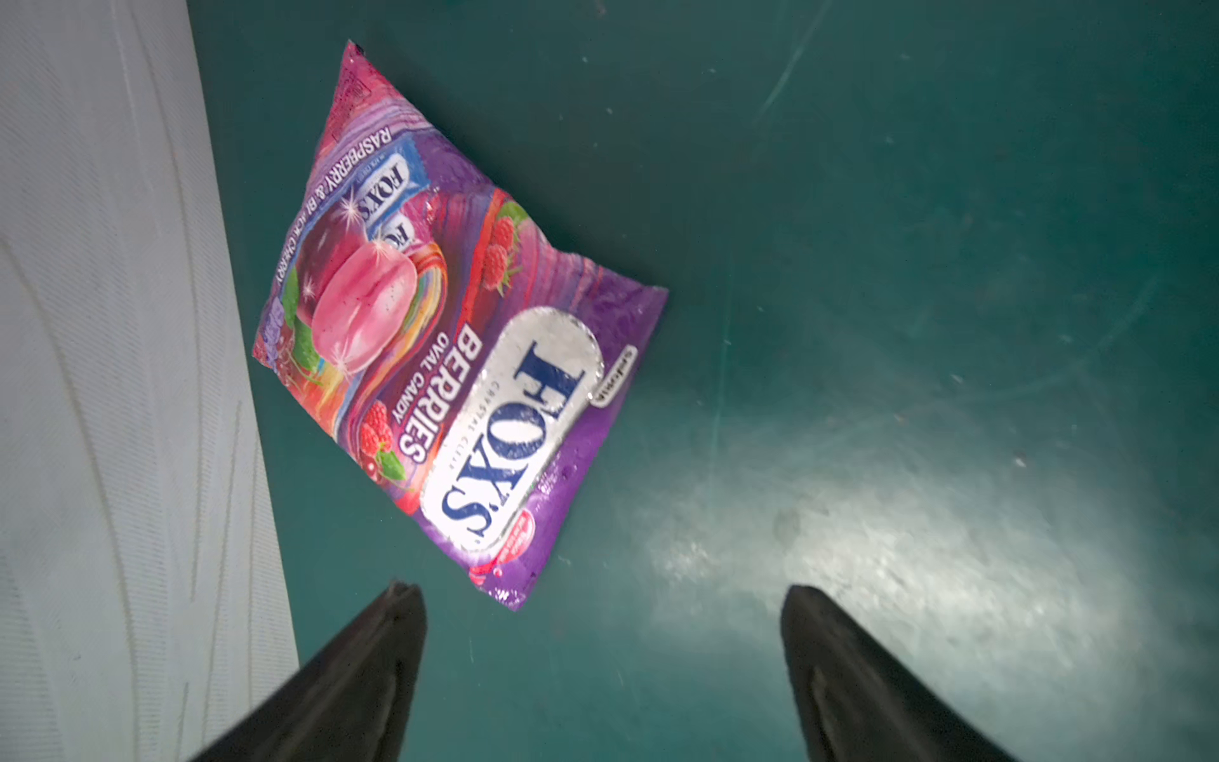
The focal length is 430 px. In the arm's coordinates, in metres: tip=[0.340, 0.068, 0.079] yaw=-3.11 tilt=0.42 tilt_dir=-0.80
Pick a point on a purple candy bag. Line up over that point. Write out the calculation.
Purple candy bag: at (454, 341)
Where the gripper would land: (657, 481)
Gap right in the picture ≈ -0.063 m
Gap up in the picture ≈ 0.050 m
Picture right, in the arm's axes = (cos(yaw), sin(yaw)) = (cos(-3.11), sin(-3.11)) = (-1.000, -0.032)
Picture up, in the arm's axes = (-sin(yaw), cos(yaw)) = (0.032, -1.000)
Move = gap right * picture right + gap up * picture up = -0.063 * (-1.000, -0.032) + 0.050 * (0.032, -1.000) = (0.065, -0.048) m
New position = tip + move = (0.340, 0.068) + (0.065, -0.048) = (0.405, 0.020) m
Length of the move = sqrt(0.065^2 + (-0.048)^2) = 0.081 m
Lined up before the move (within 0.02 m)? 0.081 >= 0.02, so no
